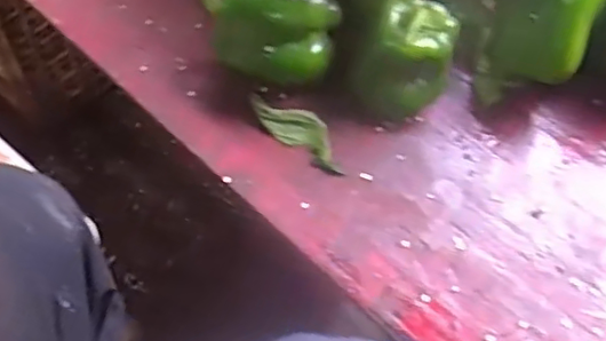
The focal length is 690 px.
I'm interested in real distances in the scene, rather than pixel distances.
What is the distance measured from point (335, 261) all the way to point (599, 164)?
215 millimetres

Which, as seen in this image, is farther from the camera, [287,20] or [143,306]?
[143,306]

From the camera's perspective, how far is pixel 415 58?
1.637 feet

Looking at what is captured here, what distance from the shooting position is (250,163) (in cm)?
50.5

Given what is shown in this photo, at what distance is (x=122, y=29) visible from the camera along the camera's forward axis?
56.8 centimetres

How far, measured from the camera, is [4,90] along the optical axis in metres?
0.851

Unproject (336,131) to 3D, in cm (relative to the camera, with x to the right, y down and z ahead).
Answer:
(2.6, -3.0, 53.1)

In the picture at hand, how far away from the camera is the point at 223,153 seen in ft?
1.655

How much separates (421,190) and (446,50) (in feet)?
0.337

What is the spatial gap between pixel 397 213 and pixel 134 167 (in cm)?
49.6

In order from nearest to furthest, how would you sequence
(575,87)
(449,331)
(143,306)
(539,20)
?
(449,331) < (539,20) < (575,87) < (143,306)

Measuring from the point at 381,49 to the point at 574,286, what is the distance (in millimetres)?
208

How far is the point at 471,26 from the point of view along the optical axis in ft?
1.901

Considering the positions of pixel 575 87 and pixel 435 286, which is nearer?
pixel 435 286

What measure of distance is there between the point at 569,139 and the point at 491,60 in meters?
0.084

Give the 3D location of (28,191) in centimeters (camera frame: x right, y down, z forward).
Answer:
(-14.5, 1.1, 35.5)

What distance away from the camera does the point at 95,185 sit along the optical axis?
0.885m

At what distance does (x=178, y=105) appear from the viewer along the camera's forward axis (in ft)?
1.739

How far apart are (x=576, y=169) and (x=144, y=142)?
0.565m

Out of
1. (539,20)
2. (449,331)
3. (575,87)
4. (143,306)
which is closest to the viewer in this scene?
(449,331)

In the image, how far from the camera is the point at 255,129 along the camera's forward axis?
1.724 ft

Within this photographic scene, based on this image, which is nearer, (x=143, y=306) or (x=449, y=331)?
(x=449, y=331)

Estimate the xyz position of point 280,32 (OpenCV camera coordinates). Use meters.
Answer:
(-0.016, -0.100, 0.499)
